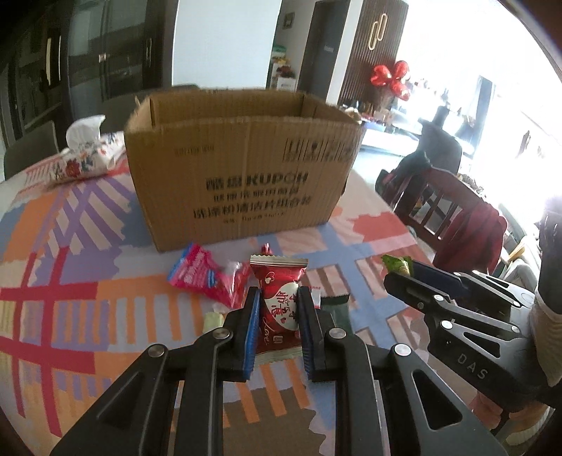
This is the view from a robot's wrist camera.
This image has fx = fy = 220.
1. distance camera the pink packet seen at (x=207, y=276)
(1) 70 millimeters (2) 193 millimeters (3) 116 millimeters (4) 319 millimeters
2
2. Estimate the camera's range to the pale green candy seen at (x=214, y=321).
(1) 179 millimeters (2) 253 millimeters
1
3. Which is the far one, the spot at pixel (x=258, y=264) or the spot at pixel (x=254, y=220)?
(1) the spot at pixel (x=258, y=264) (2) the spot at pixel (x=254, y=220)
2
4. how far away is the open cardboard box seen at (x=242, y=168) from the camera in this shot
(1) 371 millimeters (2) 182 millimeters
2
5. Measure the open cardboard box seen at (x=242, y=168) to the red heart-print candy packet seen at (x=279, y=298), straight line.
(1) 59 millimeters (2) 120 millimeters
2
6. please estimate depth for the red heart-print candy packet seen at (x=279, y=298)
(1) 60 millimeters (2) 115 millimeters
2
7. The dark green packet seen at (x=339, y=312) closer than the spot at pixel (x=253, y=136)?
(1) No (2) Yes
1
